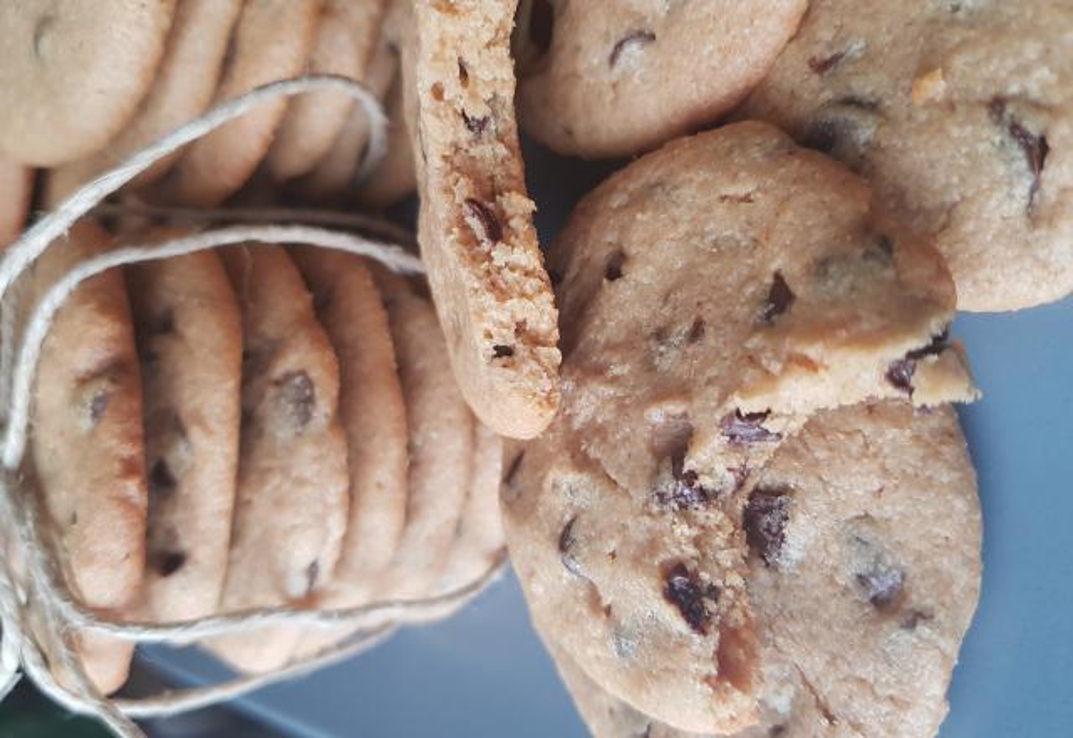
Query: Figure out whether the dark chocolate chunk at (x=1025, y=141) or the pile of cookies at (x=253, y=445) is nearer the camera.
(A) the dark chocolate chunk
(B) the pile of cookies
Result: (A) the dark chocolate chunk
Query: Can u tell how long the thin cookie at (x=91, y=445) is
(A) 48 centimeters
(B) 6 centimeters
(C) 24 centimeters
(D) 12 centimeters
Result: (B) 6 centimeters
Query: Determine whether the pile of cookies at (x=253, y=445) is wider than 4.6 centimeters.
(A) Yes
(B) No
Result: (A) Yes
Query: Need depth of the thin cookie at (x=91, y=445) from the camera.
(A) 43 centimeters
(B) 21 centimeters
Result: (B) 21 centimeters
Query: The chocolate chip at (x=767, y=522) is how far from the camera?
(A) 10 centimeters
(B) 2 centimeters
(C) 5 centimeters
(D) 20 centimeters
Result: (D) 20 centimeters
